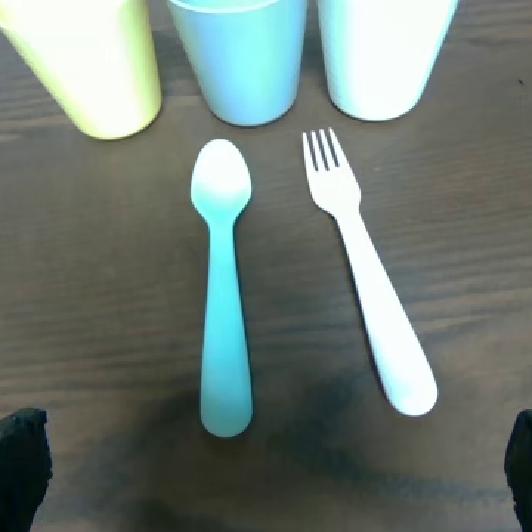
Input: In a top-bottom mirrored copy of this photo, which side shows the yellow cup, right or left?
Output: Left
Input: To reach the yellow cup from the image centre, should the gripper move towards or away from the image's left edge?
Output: Towards
